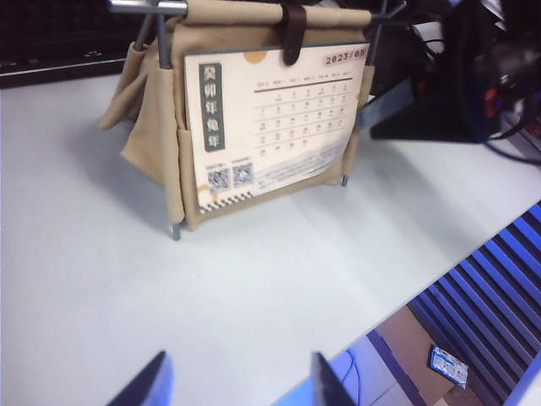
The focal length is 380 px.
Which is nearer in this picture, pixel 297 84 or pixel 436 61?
pixel 297 84

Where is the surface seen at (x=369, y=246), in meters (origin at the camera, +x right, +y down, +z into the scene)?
(0.086, 0.040, 0.359)

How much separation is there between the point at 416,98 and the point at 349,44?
9.3 centimetres

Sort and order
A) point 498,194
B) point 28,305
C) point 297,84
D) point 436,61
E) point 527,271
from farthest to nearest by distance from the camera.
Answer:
point 527,271, point 498,194, point 436,61, point 297,84, point 28,305

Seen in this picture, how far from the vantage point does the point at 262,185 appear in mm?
318

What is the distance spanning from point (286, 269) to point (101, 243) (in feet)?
0.456

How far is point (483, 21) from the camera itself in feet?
0.940

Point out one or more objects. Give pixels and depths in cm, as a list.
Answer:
- calendar (161,152): 25.4 cm
- page (270,118): 27.9 cm

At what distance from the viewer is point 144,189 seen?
0.310 m

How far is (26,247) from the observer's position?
251 millimetres

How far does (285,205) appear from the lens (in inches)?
13.91

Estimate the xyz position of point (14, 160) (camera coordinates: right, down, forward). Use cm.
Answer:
(-19.4, -3.2, 28.5)

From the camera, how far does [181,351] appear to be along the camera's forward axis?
0.807 ft

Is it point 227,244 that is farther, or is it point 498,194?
point 498,194

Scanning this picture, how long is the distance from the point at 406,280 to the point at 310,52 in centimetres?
21.5

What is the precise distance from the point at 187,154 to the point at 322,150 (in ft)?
0.446

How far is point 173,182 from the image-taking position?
0.851 ft

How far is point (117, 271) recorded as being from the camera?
10.33 inches
